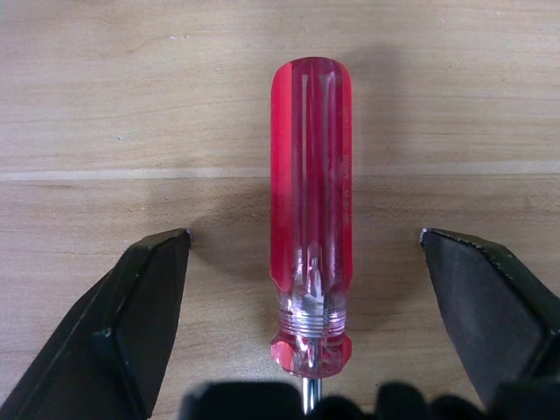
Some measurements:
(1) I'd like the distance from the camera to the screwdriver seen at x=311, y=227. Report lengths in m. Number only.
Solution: 0.089
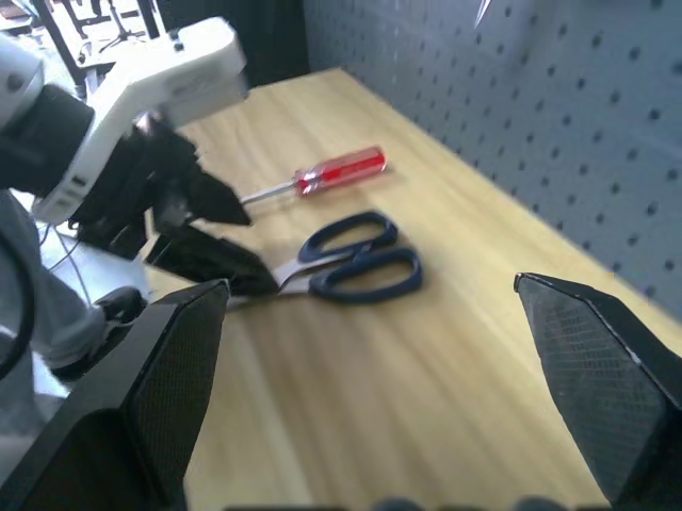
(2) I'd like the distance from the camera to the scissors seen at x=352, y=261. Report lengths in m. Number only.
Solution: 0.294
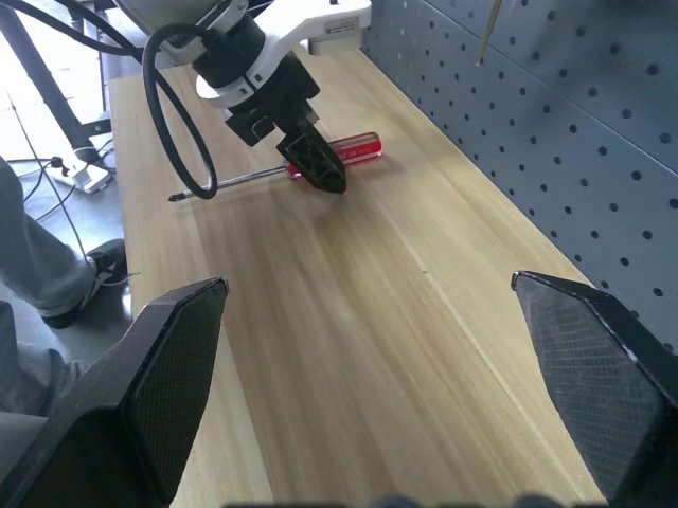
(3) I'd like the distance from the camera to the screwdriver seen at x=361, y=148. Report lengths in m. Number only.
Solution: 0.353
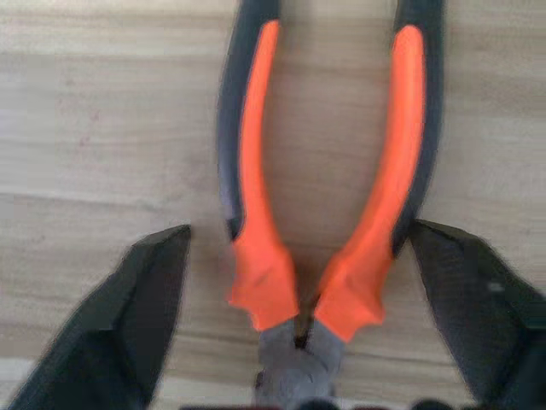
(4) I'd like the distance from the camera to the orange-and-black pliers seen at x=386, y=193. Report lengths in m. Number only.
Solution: 0.093
